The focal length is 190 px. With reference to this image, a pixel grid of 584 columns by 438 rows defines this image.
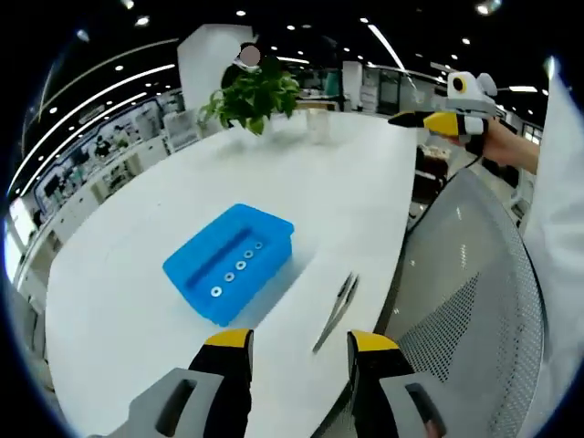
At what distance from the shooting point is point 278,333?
20.7cm

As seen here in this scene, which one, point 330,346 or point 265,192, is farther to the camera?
point 265,192

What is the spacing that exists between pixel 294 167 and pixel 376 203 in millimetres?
261

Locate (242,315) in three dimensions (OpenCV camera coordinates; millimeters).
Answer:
(-77, 99, 225)

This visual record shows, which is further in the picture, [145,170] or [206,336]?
[145,170]

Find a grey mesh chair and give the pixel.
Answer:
(474,301)

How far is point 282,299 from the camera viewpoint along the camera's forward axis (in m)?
0.241

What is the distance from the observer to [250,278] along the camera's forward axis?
221mm

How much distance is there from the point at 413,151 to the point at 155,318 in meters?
0.954

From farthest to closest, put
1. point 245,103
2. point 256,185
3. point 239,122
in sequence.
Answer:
point 239,122
point 245,103
point 256,185

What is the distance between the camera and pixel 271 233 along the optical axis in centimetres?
29.6

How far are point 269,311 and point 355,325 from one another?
0.354ft

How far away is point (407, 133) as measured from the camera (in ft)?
3.038

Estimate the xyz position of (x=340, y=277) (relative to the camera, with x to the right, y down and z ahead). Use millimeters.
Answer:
(53, 56, 261)

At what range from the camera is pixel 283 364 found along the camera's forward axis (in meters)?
0.179

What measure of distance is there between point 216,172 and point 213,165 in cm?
8.1

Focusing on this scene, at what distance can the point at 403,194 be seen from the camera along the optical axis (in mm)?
411

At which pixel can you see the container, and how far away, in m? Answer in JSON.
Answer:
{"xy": [234, 259], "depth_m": 0.288}

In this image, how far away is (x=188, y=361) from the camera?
17.2cm
